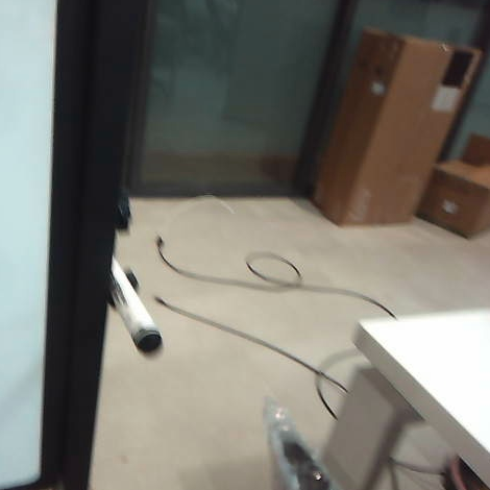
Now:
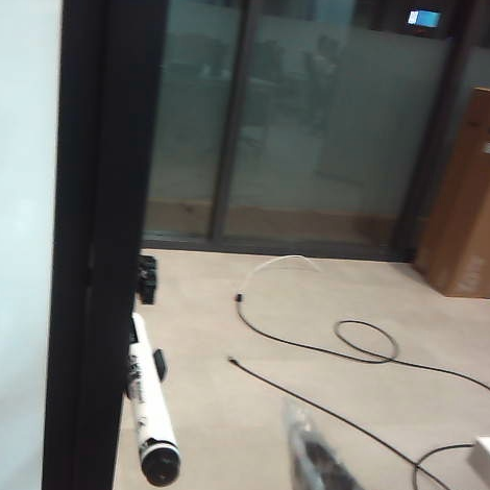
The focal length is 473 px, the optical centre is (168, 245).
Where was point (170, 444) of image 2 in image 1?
[155, 332]
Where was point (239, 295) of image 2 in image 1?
[160, 239]
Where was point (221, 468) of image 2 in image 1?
[154, 393]
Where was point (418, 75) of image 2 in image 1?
[314, 19]
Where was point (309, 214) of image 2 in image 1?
[219, 157]
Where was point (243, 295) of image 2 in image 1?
[163, 239]
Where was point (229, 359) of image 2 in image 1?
[156, 298]
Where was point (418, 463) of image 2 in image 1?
[319, 370]
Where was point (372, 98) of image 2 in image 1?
[273, 42]
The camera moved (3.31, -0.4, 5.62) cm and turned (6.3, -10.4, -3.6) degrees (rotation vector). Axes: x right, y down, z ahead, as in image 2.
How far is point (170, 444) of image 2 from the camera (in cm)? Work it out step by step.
In image 1: (155, 332)
Lens distortion: small
Without the rotation = (155, 332) rotated by (-6.3, 10.4, 3.6) degrees = (235, 390)
Shift in x = 235 - 170 = 65 px
Pixels from centre = 235 - 168 = 67 px
Depth = (focal length * move right - pixels from centre * move ahead) / shift = (473 * 3.31 - 67 * 5.62) / 65 = (1565.63 - 376.54) / 65 = 1189.09 / 65 = 18.3 cm
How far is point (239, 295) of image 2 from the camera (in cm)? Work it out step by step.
In image 1: (160, 239)
Lens distortion: small
Without the rotation = (160, 239) rotated by (-6.3, 10.4, 3.6) degrees = (246, 294)
Shift in x = 246 - 239 = 7 px, too small to triangulate
Estimated depth ≈ 215.2 cm
